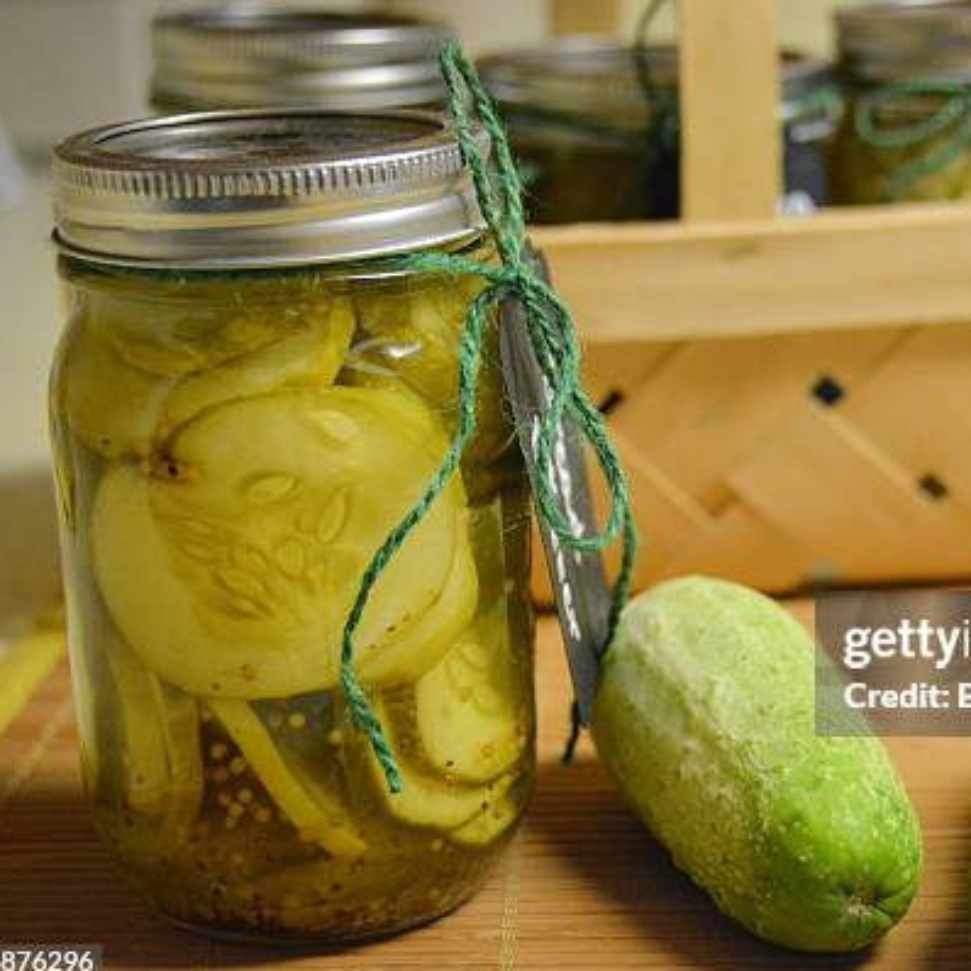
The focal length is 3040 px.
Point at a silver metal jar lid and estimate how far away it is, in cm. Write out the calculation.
Location: (259, 191)
Opposite edges: (54, 196), (469, 181)
Apparent span = √((469 - 54)² + (196 - 181)²) = 415 px
Physical span ≈ 6.9 cm
Depth = focal length · physical span / apparent span = 3040 · 6.9 / 415 = 50.5 cm
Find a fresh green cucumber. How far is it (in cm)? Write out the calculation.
Location: (755, 769)
Opposite edges: (633, 603), (872, 940)
Apparent span = √((872 - 633)² + (940 - 603)²) = 413 px
Physical span ≈ 7.3 cm
Depth = focal length · physical span / apparent span = 3040 · 7.3 / 413 = 53.7 cm
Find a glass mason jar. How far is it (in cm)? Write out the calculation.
Location: (279, 520)
Opposite edges: (242, 118), (330, 938)
Apparent span = √((330 - 242)² + (938 - 118)²) = 825 px
Physical span ≈ 14.0 cm
Depth = focal length · physical span / apparent span = 3040 · 14.0 / 825 = 51.6 cm
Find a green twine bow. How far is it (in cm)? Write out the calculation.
Location: (472, 350)
Opposite edges: (398, 789), (464, 57)
Apparent span = √((464 - 398)² + (789 - 57)²) = 735 px
Physical span ≈ 12.9 cm
Depth = focal length · physical span / apparent span = 3040 · 12.9 / 735 = 53.4 cm
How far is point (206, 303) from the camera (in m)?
0.511
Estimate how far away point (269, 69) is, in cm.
68.2
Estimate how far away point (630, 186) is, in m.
0.703
